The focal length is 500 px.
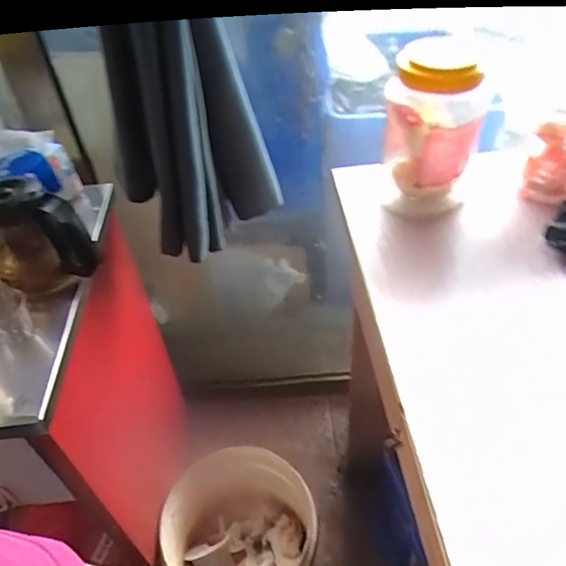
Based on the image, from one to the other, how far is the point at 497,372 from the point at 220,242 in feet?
1.338

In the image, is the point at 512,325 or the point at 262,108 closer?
the point at 512,325

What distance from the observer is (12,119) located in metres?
0.917

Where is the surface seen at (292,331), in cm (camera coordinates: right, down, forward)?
(2.9, 14.1, 148.0)

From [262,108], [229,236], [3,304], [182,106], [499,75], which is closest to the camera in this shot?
[182,106]

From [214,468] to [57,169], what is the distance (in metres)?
0.564

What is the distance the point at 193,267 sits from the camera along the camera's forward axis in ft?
4.387

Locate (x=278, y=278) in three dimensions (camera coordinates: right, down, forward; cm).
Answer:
(-1.3, -1.3, 139.3)

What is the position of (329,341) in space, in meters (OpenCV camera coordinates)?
(0.138, 0.172, 1.486)

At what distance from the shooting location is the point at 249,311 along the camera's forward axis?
4.749ft

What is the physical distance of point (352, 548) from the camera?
1.017m

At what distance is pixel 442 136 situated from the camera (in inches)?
19.74

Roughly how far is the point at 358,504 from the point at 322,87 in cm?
86.3

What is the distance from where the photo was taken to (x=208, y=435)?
1469 mm

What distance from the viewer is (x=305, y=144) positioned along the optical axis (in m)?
1.010

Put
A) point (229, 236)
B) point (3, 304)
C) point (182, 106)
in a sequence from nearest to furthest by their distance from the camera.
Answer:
point (182, 106), point (3, 304), point (229, 236)

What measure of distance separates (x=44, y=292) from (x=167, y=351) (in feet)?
3.107

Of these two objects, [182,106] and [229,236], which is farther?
[229,236]

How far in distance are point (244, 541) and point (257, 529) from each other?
3.3 centimetres

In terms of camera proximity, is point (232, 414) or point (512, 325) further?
point (232, 414)

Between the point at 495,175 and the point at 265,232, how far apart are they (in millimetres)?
677

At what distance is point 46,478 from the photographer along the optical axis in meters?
0.600

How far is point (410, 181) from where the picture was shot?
58.5 centimetres
